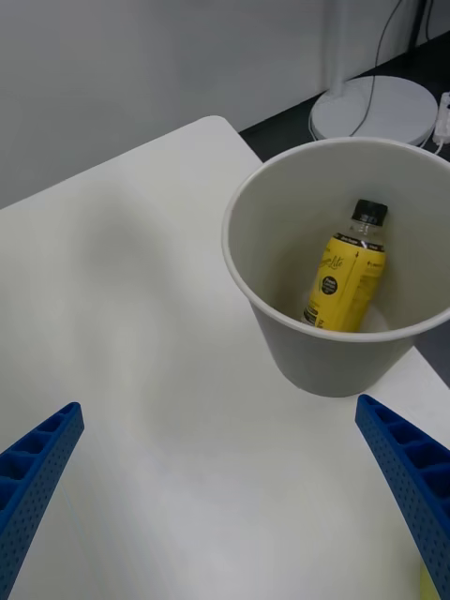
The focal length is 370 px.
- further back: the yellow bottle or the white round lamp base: the white round lamp base
